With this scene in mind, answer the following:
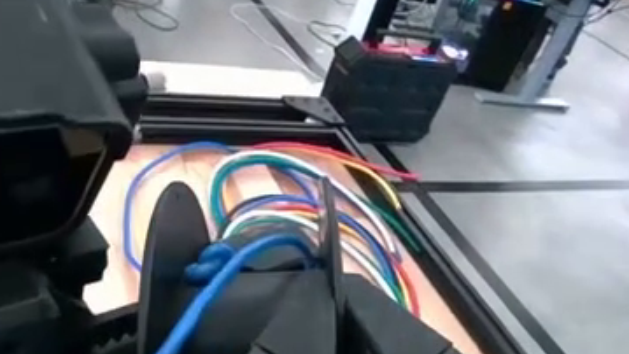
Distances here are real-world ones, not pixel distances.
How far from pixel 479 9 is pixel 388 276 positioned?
3102mm

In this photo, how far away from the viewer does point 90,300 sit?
0.391 meters

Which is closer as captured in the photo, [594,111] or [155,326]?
[155,326]

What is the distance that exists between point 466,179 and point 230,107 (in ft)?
6.309

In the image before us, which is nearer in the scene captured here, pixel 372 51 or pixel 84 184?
pixel 84 184

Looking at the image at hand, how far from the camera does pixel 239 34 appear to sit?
292.1 cm

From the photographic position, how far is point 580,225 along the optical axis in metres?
2.396

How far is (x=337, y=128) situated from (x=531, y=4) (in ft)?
9.258

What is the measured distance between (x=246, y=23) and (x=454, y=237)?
1690 mm

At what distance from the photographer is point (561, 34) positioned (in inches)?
124.12

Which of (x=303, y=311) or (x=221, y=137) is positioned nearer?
(x=303, y=311)

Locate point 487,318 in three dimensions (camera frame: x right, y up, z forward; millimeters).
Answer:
(144, -118, 475)

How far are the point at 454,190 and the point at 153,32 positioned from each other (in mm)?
1549

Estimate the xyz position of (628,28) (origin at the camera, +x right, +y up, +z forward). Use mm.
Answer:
(2837, 1339, 5349)

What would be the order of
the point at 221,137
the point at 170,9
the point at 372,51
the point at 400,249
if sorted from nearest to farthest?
the point at 400,249
the point at 221,137
the point at 372,51
the point at 170,9

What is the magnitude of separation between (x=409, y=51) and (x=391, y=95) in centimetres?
19.3

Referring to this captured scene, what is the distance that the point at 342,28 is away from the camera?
3.391m

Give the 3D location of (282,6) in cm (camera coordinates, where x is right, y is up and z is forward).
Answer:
(-19.7, 102.4, 343.8)

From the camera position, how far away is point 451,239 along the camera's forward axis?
80.04 inches

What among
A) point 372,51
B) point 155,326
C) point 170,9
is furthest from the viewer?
point 170,9

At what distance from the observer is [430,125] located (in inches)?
98.62

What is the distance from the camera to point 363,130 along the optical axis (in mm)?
2329

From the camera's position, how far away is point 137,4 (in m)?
2.865
